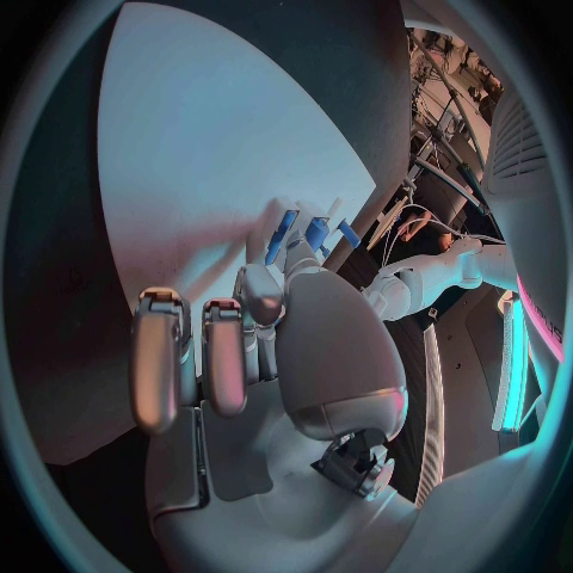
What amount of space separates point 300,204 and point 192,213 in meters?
0.095

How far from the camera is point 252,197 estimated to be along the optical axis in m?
0.104

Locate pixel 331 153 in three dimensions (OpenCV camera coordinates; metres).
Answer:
(0.046, -0.098, 0.125)

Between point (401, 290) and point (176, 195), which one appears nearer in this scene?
point (176, 195)

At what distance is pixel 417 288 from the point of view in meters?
0.305

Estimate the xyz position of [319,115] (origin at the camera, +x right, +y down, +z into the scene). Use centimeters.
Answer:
(2.7, -9.7, 8.8)

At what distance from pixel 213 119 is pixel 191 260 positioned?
2.87 inches

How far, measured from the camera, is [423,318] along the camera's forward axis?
7.342 feet

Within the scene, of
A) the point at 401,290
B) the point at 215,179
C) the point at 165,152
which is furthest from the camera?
the point at 401,290

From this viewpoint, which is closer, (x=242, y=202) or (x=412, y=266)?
(x=242, y=202)

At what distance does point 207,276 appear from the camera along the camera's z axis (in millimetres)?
124

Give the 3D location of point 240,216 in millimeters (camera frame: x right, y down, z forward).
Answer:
(-29, -39, 108)

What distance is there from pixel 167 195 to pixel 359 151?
0.658 feet

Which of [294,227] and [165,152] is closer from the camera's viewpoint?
[165,152]

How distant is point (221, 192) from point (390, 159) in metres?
0.349

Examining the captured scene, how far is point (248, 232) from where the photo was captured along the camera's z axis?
126mm

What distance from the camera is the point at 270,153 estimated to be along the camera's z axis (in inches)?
3.48

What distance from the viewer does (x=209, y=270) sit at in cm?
12.1

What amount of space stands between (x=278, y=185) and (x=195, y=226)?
0.213 feet

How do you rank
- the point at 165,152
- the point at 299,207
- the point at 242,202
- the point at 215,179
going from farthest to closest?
the point at 299,207
the point at 242,202
the point at 215,179
the point at 165,152

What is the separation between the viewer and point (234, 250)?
0.419 feet

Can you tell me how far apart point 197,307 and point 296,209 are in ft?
0.381

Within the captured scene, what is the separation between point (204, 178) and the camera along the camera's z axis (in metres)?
0.071
